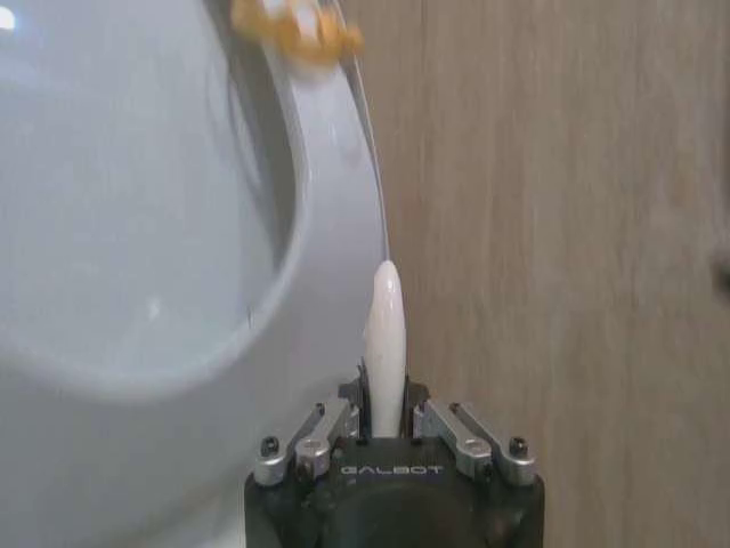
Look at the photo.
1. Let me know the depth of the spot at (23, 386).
145 mm
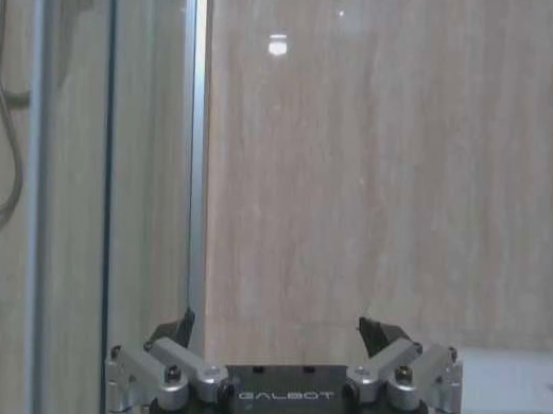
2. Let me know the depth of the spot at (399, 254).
761 mm
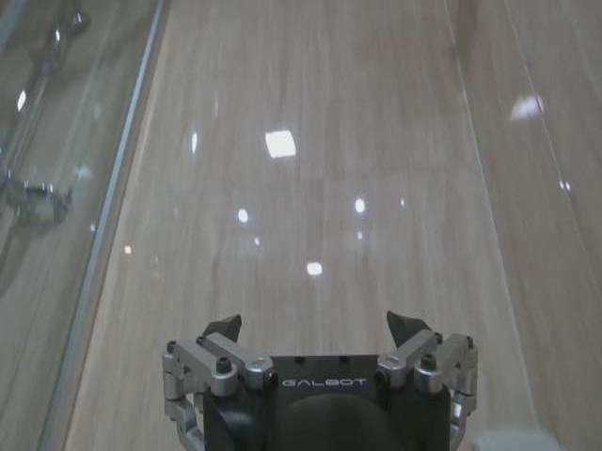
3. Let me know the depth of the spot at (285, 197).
933 mm
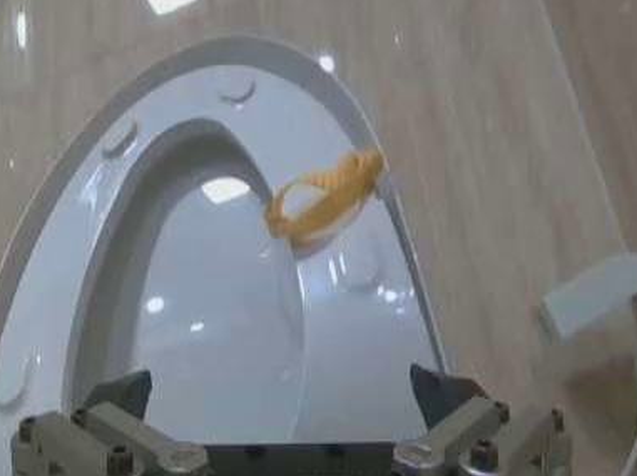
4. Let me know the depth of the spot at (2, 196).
903 mm
